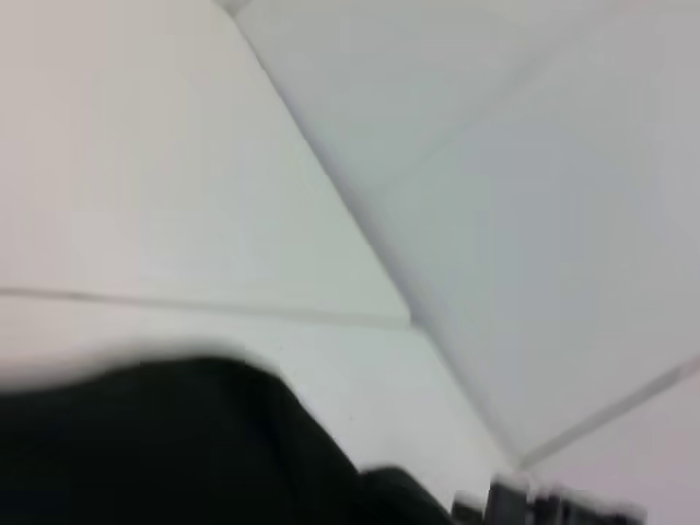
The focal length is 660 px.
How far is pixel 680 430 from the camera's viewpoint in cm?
63.1

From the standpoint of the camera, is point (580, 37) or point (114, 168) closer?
point (114, 168)

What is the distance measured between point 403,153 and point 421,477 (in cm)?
41.6

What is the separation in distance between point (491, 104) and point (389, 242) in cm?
19.5

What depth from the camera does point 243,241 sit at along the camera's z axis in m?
0.549

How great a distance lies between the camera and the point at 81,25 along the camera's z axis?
22.94 inches

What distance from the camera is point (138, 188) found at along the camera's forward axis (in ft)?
1.594

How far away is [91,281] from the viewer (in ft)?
1.272

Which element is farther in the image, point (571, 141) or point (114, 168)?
point (571, 141)

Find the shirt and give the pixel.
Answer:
(165, 450)

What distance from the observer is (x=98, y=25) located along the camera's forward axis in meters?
0.608

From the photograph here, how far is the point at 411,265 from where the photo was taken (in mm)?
786

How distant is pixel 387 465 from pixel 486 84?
455 mm

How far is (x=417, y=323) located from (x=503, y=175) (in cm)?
18.8

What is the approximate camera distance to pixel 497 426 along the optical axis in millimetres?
683

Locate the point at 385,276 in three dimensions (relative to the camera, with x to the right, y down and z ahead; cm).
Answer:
(4.7, 1.0, 72.9)

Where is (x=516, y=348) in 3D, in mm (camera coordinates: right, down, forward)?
(187, 88, 718)

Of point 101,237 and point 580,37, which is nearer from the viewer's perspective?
point 101,237
